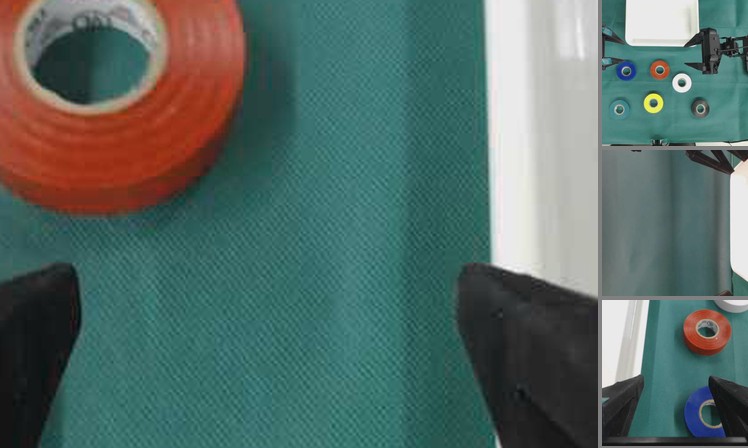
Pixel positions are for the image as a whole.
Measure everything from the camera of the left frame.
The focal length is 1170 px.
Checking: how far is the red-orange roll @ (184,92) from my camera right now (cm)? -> It's about 27.6 centimeters away.
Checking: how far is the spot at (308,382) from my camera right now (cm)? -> It's about 27.3 centimeters away.
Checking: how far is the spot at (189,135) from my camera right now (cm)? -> It's about 27.3 centimeters away.
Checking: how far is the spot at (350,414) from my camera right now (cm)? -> It's about 27.1 centimeters away.
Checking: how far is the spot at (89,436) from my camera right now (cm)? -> It's about 26.4 centimeters away.
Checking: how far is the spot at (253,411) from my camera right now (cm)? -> It's about 26.9 centimeters away.
